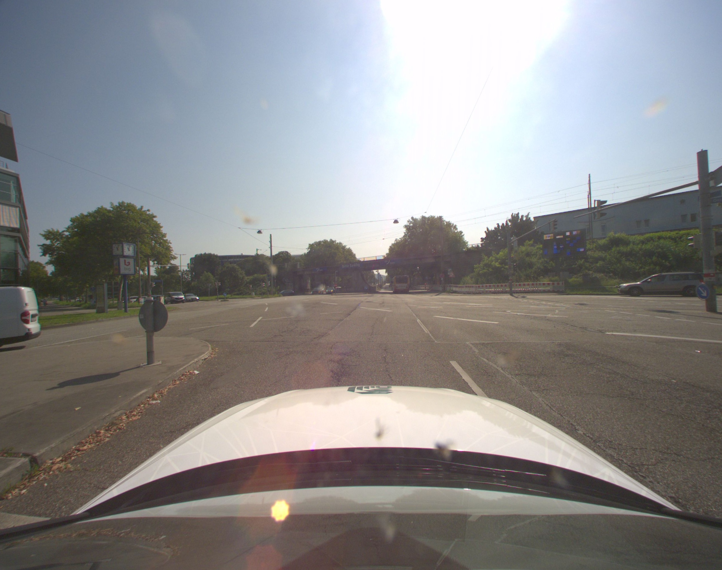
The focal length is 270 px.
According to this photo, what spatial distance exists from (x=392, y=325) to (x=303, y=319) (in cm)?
438

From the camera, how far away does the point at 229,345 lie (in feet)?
23.5

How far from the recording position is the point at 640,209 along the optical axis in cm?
4958

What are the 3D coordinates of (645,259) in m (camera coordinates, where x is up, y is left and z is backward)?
(2.37, -27.66, -26.78)

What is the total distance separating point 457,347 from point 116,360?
710 cm

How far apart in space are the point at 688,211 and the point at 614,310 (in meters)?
57.2

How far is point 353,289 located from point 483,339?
49.5 m

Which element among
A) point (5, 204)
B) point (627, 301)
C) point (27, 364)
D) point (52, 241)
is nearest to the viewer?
point (27, 364)

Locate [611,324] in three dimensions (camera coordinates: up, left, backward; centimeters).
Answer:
(-129, -774, -853)

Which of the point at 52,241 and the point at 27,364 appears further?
the point at 52,241

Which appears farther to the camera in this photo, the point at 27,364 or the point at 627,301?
the point at 627,301

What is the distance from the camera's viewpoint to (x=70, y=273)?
4513 centimetres

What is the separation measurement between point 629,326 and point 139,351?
13.1 metres

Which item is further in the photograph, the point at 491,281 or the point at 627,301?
the point at 491,281

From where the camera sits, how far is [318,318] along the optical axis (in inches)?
479

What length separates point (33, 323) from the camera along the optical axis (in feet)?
26.4

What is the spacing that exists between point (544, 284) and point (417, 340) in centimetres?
2637

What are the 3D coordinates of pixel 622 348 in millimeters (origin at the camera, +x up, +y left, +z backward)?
(-1373, -5476, -5777)

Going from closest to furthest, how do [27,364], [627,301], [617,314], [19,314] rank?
[27,364], [19,314], [617,314], [627,301]

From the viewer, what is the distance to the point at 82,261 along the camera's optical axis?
37.6 meters

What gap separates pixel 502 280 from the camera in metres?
32.9

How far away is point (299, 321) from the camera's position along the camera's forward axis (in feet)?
36.6

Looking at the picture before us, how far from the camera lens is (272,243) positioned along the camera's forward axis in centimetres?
5630
